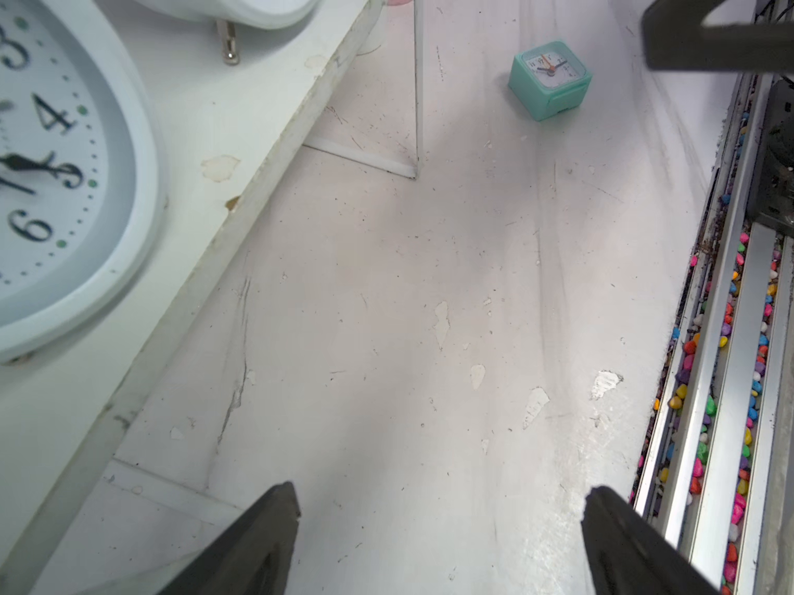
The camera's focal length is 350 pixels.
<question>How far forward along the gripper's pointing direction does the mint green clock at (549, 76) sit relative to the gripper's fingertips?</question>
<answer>around 34.8 cm</answer>
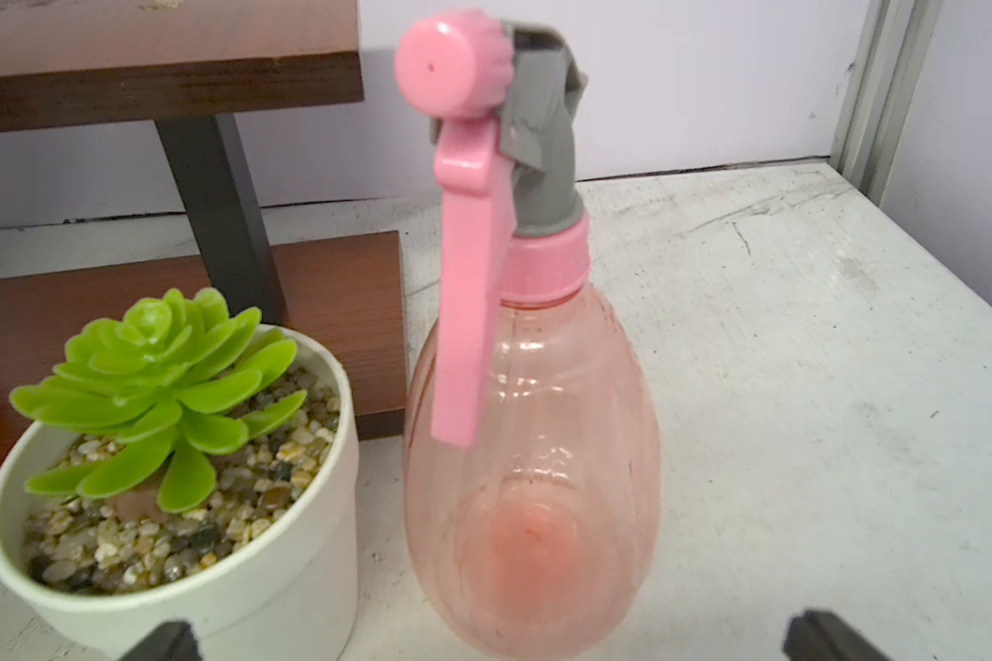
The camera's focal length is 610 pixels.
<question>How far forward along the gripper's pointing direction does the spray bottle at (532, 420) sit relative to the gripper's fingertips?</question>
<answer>around 6.4 cm</answer>
